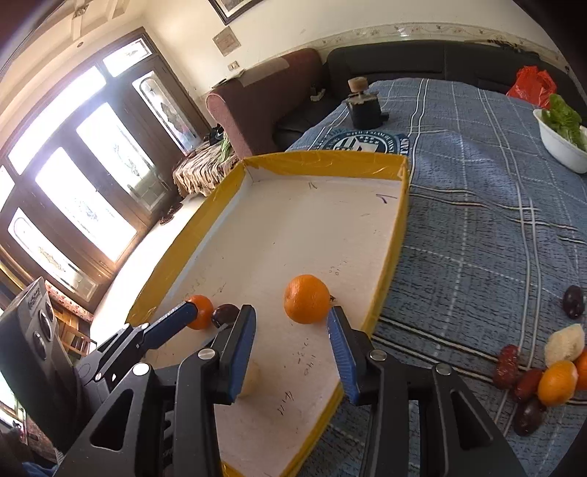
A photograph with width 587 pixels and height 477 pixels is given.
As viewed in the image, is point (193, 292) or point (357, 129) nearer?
point (193, 292)

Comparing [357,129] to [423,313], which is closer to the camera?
[423,313]

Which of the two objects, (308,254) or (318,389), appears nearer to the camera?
(318,389)

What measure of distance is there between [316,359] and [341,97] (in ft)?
5.322

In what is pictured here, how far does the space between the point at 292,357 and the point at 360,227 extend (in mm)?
135

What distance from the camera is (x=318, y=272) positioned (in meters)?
0.201

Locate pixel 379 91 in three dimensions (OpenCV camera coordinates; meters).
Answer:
(0.214, -0.388, 0.404)

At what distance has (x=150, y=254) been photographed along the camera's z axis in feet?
6.919

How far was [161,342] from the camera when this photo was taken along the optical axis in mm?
153

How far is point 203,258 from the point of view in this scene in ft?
0.891

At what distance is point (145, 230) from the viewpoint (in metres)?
2.540

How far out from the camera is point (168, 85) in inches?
82.24

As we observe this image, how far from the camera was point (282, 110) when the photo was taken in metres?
1.231

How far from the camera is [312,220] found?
0.241 meters

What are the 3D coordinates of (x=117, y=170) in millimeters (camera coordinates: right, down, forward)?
(-2148, -1043, 2056)

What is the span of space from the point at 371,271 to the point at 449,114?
0.365m

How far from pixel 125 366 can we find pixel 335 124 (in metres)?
0.470
